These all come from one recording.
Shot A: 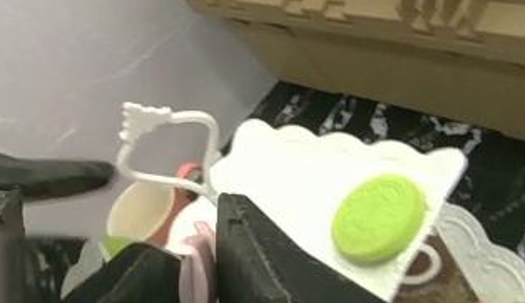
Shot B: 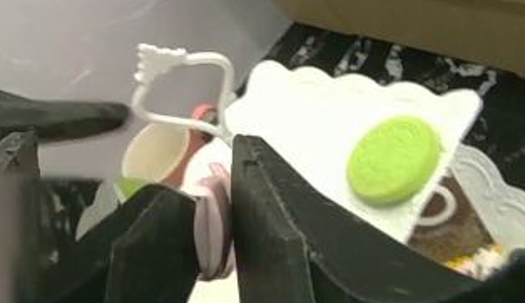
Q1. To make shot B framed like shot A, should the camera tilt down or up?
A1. up

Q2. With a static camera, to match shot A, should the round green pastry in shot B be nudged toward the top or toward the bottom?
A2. toward the bottom

